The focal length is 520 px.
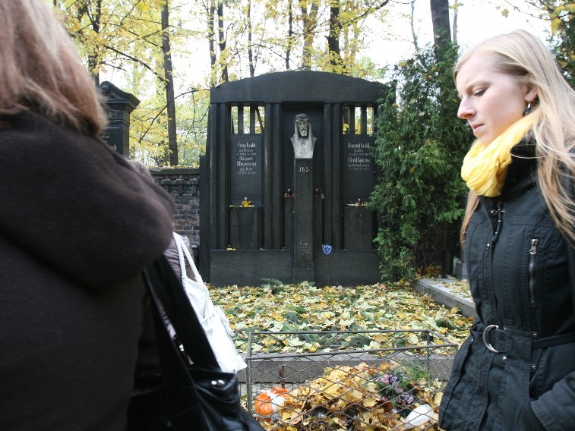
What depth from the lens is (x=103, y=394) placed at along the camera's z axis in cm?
90

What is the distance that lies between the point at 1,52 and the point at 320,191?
353 inches

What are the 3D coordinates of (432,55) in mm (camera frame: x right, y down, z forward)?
(2488, -2744, 9028)

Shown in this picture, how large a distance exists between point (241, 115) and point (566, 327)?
907 cm

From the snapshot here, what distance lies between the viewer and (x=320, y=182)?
32.2 ft

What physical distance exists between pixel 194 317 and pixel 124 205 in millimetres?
404

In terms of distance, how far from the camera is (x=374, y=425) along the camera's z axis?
260 centimetres

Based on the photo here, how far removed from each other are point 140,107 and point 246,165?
15.0 metres

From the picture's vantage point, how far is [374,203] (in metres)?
9.29

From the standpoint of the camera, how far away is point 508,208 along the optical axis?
1.66 metres

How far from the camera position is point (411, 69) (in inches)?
358

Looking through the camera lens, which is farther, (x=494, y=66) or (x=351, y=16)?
(x=351, y=16)

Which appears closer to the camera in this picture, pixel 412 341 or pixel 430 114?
pixel 412 341

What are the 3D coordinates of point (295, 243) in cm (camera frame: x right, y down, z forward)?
(14, 50, 952)

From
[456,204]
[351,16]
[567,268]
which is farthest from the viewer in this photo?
[351,16]

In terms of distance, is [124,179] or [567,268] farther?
[567,268]

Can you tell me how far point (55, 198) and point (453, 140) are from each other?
341 inches

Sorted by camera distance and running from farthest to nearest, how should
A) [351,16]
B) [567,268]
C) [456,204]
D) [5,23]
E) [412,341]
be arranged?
[351,16], [456,204], [412,341], [567,268], [5,23]

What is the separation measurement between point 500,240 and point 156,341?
1.08 meters

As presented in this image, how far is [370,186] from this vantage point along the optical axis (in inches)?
387

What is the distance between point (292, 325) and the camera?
5.99 m

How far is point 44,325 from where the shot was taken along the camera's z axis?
31.7 inches

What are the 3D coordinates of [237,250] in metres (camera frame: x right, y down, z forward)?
(-0.93, 0.64, 9.68)
